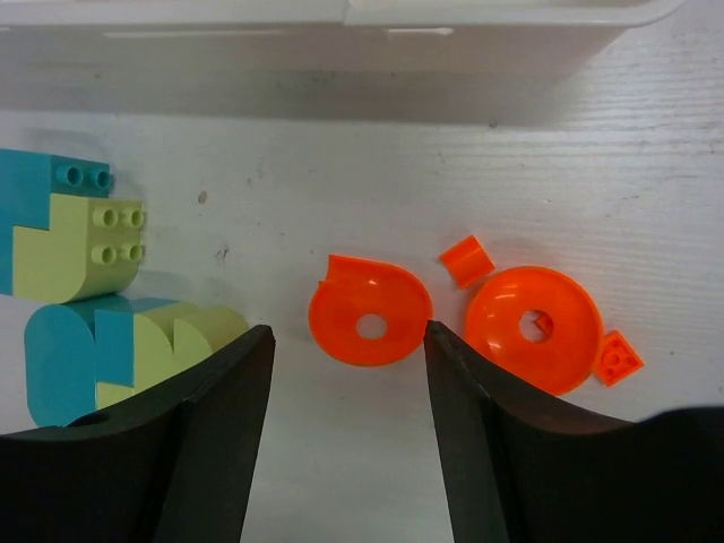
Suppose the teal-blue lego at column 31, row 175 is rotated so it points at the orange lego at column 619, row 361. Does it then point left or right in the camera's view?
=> Right
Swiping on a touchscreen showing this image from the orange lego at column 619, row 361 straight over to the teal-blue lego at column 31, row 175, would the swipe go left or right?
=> Left
